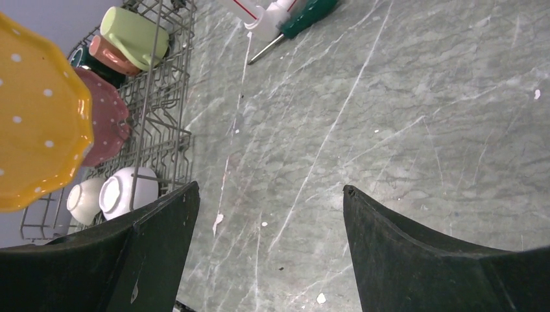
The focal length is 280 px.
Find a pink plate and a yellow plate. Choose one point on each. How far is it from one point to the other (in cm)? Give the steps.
Pink plate: pixel (109, 110), depth ≈ 58.2 cm
Yellow plate: pixel (47, 134), depth ≈ 28.8 cm
Difference in the image plane ≈ 13.4 cm
Depth difference = 58.2 − 28.8 = 29.4 cm
Total distance = √(difference in the image plane² + depth difference²) = √(13.4² + 29.4²) = 32.3 cm
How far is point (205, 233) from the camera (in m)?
0.405
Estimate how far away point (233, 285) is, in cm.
35.6
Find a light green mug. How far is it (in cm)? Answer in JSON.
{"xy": [126, 29], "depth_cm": 51.4}
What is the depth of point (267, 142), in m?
0.375
